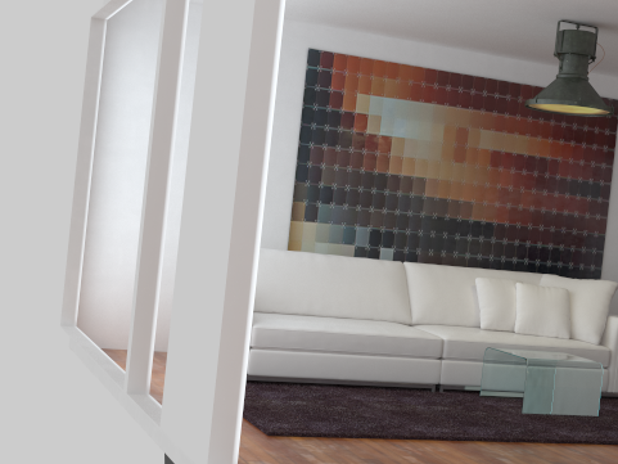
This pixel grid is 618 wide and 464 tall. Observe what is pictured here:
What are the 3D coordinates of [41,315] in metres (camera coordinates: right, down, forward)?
(-2.12, 0.67, 9.23)

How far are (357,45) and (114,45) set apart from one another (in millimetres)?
1815

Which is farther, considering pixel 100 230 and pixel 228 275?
pixel 100 230

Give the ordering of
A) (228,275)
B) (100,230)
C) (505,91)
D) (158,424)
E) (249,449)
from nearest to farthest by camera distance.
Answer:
1. (228,275)
2. (158,424)
3. (249,449)
4. (100,230)
5. (505,91)

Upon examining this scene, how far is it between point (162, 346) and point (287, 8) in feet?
8.41

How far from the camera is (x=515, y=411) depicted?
6896mm

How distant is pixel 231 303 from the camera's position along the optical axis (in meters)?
3.93

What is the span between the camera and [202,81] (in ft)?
14.9

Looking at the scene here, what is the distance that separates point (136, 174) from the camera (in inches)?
322

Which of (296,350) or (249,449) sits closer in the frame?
(249,449)

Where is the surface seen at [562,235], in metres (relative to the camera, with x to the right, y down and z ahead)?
(2.09, 0.03, 9.29)

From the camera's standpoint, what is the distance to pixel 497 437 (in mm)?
5979

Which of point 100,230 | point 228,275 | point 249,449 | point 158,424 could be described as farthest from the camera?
point 100,230

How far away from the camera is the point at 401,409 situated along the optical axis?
659 cm

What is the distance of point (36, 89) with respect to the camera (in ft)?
30.9

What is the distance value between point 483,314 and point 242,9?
14.4ft

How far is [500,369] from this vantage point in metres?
7.45

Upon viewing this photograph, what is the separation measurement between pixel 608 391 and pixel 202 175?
4476 mm

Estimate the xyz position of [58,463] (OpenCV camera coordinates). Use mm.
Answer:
(-1910, 1771, 8852)

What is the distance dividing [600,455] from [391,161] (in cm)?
350

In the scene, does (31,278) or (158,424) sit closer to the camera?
(158,424)

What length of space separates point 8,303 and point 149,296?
4012 mm

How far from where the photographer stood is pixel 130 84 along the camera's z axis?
26.6 feet
